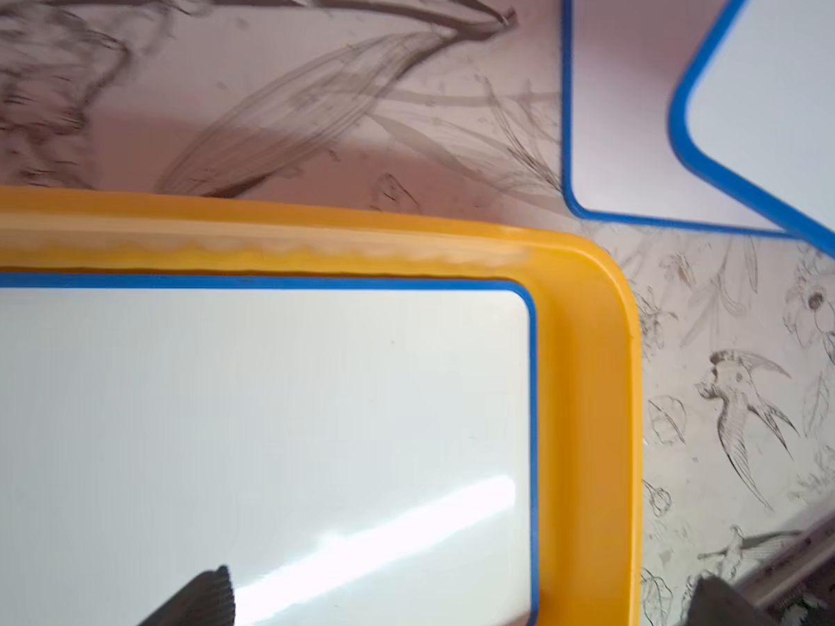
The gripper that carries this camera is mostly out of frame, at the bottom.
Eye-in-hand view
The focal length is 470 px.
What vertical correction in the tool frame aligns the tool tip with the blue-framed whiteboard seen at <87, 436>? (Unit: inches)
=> For the arm to point straight at the blue-framed whiteboard seen at <87, 436>, its up/down shift in the gripper's frame is 1.6 inches down.
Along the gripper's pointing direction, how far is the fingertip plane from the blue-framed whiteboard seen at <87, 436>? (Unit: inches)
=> The along-axis distance from the fingertips to the blue-framed whiteboard seen at <87, 436> works out to 4.0 inches.
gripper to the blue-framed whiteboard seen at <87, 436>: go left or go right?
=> With respect to the fingers, the blue-framed whiteboard seen at <87, 436> is located on the left.
